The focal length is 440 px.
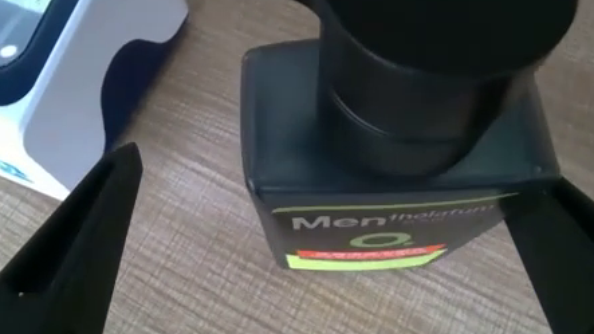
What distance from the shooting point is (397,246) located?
0.400 ft

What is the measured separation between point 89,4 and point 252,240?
0.11 m

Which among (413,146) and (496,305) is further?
(496,305)

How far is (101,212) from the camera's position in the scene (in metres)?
0.09

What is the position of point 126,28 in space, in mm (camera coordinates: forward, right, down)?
(168, -66, -54)

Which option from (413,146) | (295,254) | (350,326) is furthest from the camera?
(350,326)

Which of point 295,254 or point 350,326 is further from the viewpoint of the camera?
point 350,326

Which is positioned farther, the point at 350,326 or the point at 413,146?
the point at 350,326

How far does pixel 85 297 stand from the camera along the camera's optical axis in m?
0.08

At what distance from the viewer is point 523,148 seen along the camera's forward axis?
0.286ft

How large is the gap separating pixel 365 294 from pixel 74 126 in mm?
128

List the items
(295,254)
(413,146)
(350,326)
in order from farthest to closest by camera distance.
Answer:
1. (350,326)
2. (295,254)
3. (413,146)

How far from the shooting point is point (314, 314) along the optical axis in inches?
6.66

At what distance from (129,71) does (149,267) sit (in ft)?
0.27

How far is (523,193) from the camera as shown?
0.09 m

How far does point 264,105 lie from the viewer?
0.09m

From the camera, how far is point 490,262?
0.18 metres

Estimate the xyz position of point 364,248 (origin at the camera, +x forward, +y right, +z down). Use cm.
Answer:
(12.1, 1.8, 2.3)

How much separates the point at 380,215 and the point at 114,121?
0.13 meters

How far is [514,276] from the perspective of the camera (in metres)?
0.17

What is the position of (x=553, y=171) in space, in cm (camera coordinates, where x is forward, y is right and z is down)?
(8.7, 5.0, 0.1)

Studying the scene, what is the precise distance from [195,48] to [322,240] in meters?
0.14

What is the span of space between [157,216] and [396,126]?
14.2 centimetres
